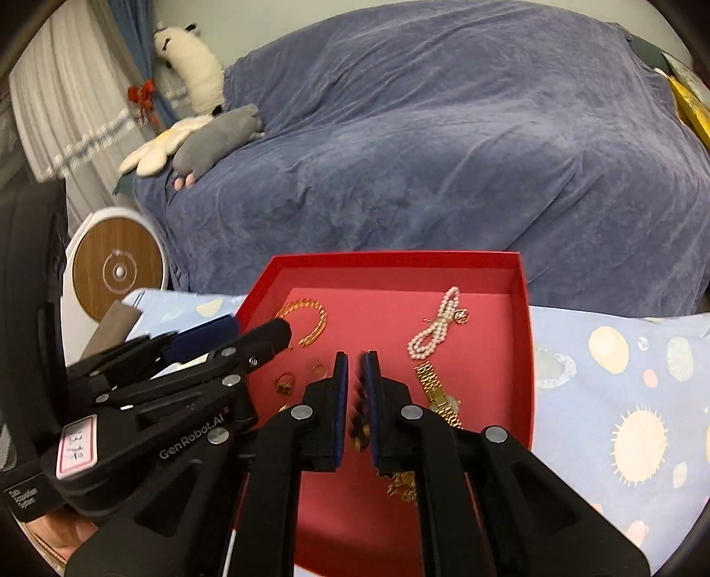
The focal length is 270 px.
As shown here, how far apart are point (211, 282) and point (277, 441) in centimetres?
111.8

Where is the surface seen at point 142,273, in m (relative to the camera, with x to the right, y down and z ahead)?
(-0.894, -0.060, 0.893)

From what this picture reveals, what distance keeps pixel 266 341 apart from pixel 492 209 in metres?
0.56

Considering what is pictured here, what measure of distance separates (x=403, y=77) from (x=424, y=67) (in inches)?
3.40

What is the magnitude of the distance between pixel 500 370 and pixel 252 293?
230 millimetres

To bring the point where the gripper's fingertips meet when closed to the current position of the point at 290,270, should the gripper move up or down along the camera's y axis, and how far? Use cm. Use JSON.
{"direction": "up", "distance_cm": 5.5}

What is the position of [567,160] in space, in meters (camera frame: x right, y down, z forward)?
(0.458, -0.275, 0.408)

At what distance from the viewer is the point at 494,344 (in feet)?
0.64

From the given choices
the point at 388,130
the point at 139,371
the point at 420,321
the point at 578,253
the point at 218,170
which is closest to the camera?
the point at 139,371

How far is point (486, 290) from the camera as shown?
0.22 metres

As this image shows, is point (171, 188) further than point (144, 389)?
Yes

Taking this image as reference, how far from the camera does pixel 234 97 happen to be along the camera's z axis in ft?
3.51

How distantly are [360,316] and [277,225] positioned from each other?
0.60m

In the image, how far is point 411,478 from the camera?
0.15 metres

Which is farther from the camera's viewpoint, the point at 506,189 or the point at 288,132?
the point at 288,132

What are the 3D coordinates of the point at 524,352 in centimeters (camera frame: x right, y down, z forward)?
(11.0, 4.2, 15.0)

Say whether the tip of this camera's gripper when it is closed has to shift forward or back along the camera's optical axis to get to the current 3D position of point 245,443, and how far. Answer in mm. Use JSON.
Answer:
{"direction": "back", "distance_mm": 66}

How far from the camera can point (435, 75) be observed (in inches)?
26.22

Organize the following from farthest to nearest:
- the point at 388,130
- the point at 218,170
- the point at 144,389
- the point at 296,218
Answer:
the point at 218,170, the point at 296,218, the point at 388,130, the point at 144,389

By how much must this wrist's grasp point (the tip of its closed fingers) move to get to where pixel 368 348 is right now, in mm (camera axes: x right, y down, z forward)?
(11, 15, 100)

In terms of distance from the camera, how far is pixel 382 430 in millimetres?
70

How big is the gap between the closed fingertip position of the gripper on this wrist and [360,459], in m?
0.09

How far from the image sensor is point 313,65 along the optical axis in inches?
34.33

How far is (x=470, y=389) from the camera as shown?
0.18 m

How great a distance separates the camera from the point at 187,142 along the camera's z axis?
83.1 centimetres

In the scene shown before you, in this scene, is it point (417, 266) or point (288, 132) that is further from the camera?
point (288, 132)

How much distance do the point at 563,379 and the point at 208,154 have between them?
1.17m
